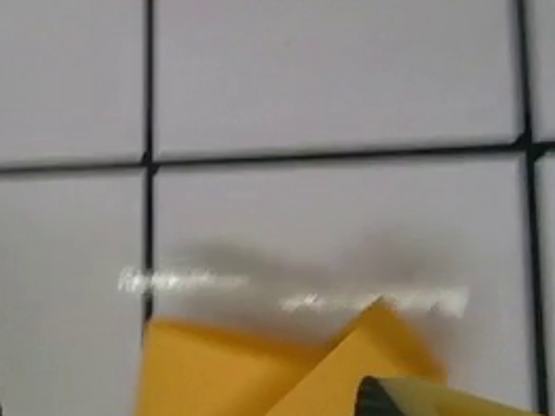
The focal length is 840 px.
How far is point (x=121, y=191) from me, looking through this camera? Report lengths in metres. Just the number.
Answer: 0.236
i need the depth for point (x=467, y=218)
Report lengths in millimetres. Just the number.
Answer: 196
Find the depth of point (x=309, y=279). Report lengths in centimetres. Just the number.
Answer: 21.2
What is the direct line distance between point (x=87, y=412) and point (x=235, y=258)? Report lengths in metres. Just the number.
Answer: 0.065
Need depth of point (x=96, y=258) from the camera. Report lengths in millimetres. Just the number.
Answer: 239
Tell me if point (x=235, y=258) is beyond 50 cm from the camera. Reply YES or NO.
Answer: NO
